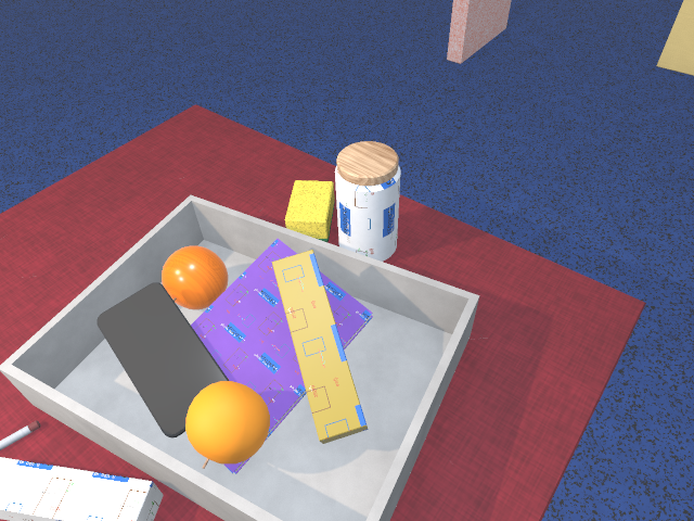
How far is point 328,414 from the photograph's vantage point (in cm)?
48.7

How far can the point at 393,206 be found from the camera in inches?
25.35

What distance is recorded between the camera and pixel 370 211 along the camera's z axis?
631 millimetres

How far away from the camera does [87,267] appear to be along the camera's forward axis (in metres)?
0.719

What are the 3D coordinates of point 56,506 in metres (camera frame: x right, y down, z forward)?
(-0.258, 0.219, 0.465)

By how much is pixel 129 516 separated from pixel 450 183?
1688mm

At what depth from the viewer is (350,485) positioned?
19.75 inches

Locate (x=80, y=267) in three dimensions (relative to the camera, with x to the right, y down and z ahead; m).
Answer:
(-0.367, 0.010, 0.719)

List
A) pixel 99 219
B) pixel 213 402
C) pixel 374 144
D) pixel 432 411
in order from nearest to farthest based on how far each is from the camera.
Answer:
pixel 213 402 < pixel 432 411 < pixel 374 144 < pixel 99 219

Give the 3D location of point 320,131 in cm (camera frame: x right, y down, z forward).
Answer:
(-11.3, -54.9, 223.0)

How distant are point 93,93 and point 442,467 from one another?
2.605m

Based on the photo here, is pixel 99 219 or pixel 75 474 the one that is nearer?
pixel 75 474

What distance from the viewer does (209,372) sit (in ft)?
1.751

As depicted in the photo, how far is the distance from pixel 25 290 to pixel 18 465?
0.279 metres

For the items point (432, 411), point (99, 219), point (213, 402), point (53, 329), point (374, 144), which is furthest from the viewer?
point (99, 219)

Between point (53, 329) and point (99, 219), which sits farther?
point (99, 219)

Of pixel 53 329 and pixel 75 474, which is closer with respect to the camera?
pixel 75 474

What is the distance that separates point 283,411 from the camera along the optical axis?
522mm

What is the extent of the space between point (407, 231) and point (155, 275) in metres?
0.347

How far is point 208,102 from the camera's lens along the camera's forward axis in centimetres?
243.1

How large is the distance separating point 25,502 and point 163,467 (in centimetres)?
13.4

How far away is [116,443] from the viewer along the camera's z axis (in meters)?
0.486

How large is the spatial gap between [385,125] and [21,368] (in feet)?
6.280
